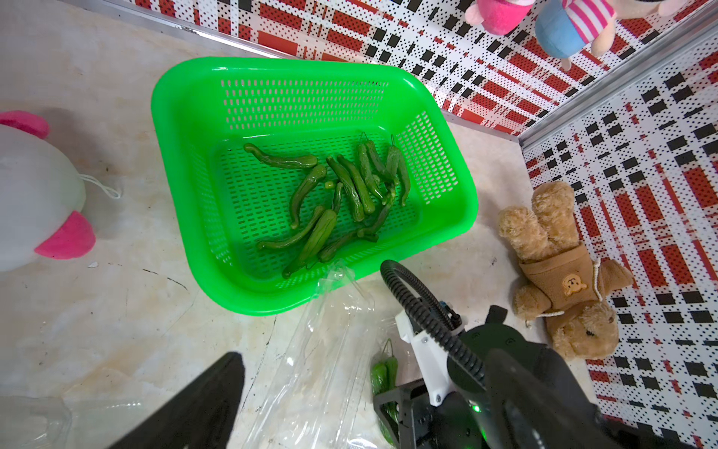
| the spot at pixel 518,387 z-depth (centimeters) | 7 |
| depth reading for the spot at pixel 74,224 (centimeters) | 23 |
| the spot at pixel 266,356 / the spot at pixel 74,224 distance (centimeters) | 22 |
| depth reading for the spot at pixel 208,341 (centimeters) | 28 |
| depth at the spot at pixel 266,356 (centimeters) | 29 |
| the spot at pixel 404,57 distance to camera (centimeters) | 52 |
| the spot at pixel 609,252 depth estimate (centimeters) | 56 |
| the spot at pixel 493,150 camera depth (centimeters) | 63 |
